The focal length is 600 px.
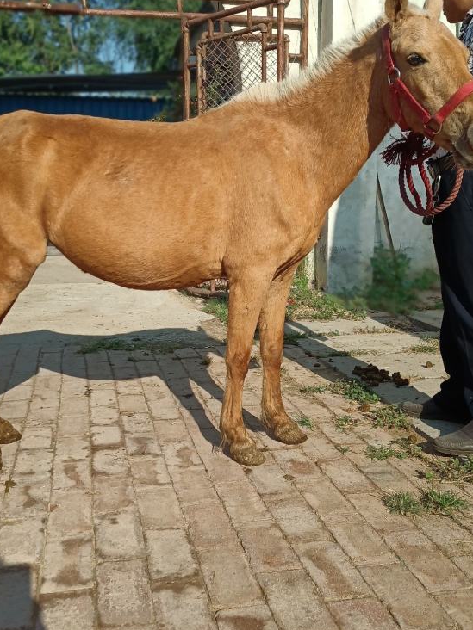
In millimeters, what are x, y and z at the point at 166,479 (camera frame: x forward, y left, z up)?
(3255, 380, -895)

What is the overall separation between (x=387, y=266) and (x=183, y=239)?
5333 millimetres

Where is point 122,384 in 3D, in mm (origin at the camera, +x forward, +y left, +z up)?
(4808, 916, -558)

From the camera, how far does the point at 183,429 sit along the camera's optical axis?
3940 millimetres

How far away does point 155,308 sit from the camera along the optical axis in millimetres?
7531

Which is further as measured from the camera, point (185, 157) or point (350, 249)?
point (350, 249)

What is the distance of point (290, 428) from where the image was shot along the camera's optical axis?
148 inches

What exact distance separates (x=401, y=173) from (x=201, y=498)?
2.32 m

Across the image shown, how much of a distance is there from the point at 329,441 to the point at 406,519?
0.95m

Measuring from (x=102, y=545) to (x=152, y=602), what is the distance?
461mm

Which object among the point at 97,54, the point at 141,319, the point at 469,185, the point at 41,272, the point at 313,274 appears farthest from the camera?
the point at 97,54

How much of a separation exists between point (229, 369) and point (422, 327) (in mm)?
3975

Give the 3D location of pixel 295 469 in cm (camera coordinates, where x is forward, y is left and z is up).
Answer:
(341, -33, -87)

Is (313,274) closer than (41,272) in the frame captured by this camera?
Yes

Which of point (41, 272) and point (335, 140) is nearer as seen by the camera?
point (335, 140)

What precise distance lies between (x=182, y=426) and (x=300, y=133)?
2.00m

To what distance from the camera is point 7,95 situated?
23.4 meters

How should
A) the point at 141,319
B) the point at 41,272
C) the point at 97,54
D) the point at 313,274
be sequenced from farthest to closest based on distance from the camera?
1. the point at 97,54
2. the point at 41,272
3. the point at 313,274
4. the point at 141,319

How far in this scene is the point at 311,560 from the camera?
254 cm

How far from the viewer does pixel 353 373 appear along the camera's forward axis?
5083mm

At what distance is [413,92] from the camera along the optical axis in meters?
3.06

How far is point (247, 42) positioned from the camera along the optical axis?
7755 millimetres

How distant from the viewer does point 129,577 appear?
241 centimetres
